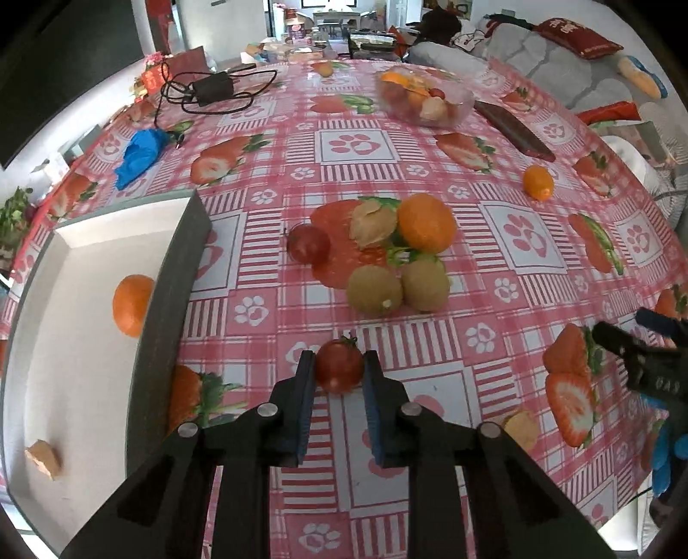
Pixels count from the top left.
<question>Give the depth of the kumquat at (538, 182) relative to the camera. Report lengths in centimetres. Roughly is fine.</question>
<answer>Looks like 18 centimetres.</answer>
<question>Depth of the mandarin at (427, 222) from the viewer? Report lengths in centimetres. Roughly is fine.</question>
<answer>The mandarin at (427, 222) sits about 14 centimetres away.</answer>
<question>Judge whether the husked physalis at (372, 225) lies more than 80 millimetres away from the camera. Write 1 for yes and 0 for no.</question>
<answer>1</answer>
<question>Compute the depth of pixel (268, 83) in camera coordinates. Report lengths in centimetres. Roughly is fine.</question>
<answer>It's about 34 centimetres away.</answer>
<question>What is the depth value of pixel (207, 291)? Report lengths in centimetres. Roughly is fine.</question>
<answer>Estimated at 15 centimetres.</answer>
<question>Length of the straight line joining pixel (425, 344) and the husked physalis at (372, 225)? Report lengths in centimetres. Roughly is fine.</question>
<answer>It comes to 7 centimetres.</answer>
